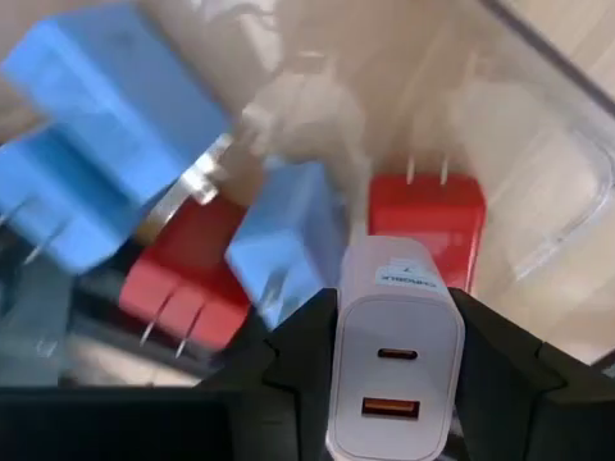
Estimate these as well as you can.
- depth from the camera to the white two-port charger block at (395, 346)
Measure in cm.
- It's roughly 8 cm from the lens.
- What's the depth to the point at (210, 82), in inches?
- Maybe 7 in.
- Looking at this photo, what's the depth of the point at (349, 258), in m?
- It's roughly 0.11 m from the lens.
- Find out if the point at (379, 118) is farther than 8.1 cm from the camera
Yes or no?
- yes
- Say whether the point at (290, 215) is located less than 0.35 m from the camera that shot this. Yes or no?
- yes
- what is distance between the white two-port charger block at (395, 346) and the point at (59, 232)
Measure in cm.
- My estimate is 13 cm.
